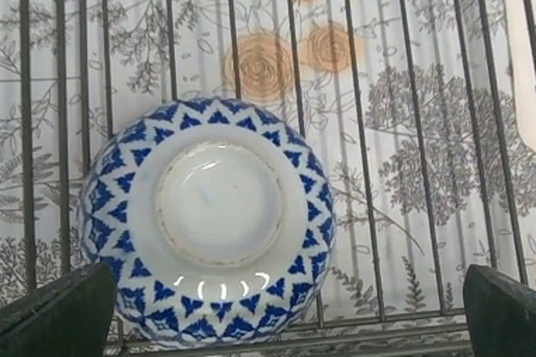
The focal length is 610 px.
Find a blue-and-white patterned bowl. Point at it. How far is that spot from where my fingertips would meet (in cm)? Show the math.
Where the fingertips would meet: at (283, 278), depth ~ 14.9 cm
Blue-and-white patterned bowl: at (208, 217), depth ~ 22.1 cm
Forward = object depth - fingertip depth = 22.1 - 14.9 = 7.2 cm
Right of the fingertips ~ -2.8 cm
Down from the fingertips ~ -1.3 cm
Total distance = sqrt(forward**2 + right**2 + down**2) = sqrt(7.2**2 + (-2.8)**2 + (-1.3)**2) = 7.8 cm
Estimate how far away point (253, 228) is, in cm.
22.4
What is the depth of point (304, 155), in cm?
25.2
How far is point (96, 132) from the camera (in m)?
0.30
